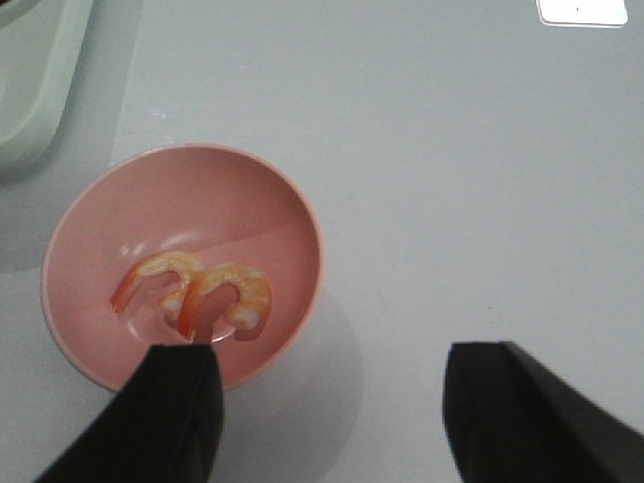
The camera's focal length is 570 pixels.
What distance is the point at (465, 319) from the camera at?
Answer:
The camera is 33.3 cm from the point at (465, 319).
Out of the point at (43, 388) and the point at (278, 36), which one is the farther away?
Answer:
The point at (278, 36) is more distant.
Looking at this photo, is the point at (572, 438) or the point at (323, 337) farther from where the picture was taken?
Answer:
The point at (323, 337), by depth.
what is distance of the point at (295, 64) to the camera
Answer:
Approximately 40.8 cm.
